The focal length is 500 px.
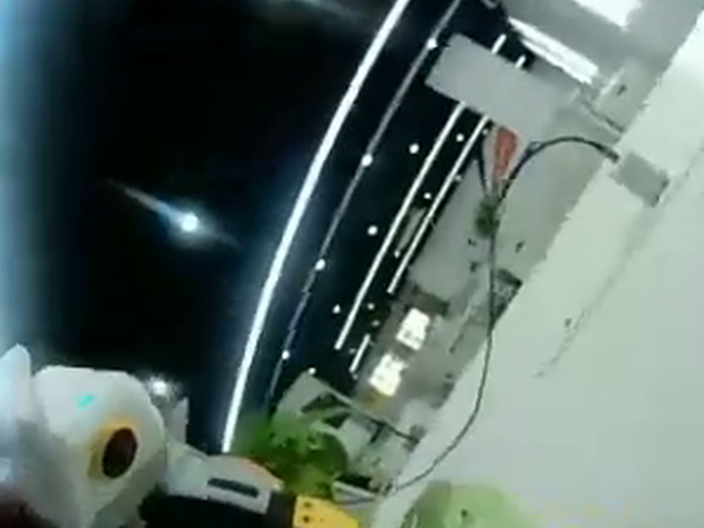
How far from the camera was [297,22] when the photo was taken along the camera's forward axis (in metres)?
3.537

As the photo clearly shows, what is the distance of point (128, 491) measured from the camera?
188 millimetres

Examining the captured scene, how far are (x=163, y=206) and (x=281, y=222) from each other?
139.9 centimetres

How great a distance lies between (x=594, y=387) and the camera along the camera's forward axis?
0.958ft

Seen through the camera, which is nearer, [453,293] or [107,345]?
[107,345]

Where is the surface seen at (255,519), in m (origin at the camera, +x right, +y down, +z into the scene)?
(-0.055, 0.121, 0.221)

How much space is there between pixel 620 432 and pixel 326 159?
4.507 metres

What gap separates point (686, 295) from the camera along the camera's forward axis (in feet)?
0.743

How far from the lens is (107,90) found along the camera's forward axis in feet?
8.573

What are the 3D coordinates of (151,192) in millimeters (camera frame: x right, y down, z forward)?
(-1427, -505, 3279)

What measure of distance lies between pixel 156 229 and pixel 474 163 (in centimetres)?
388.3

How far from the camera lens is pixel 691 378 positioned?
0.176 meters

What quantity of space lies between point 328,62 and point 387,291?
296.1 cm

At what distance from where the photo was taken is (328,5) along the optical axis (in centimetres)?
367.2

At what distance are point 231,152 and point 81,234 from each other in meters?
1.327

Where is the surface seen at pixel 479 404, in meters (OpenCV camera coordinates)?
(0.185, 0.210, 0.706)

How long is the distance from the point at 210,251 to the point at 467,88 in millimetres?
3336

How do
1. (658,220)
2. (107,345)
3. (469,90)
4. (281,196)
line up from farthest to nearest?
(469,90) → (281,196) → (107,345) → (658,220)

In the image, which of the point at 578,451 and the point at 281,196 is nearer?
the point at 578,451

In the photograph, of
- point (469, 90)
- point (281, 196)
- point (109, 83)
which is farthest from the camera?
point (469, 90)

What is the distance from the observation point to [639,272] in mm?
333

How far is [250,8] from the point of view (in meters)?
3.135

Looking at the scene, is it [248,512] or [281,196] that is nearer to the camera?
[248,512]
